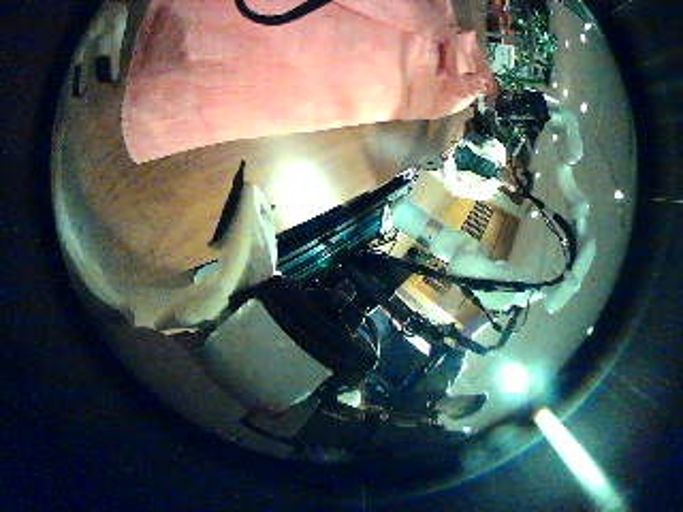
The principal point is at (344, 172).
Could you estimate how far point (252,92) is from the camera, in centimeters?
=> 10 cm
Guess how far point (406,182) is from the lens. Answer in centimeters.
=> 50 cm
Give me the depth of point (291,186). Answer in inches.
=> 7 in
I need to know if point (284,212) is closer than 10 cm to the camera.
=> no
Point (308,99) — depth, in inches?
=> 5 in
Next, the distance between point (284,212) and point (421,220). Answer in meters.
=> 0.39 m
